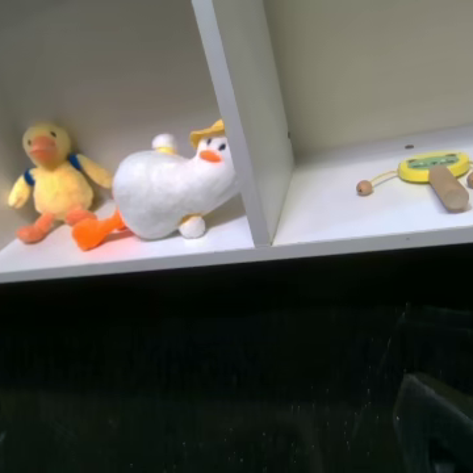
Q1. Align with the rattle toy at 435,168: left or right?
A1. right

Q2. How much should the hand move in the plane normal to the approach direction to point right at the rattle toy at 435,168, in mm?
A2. 184 right, 39 down

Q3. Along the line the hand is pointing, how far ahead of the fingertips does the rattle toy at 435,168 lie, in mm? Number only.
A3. 261

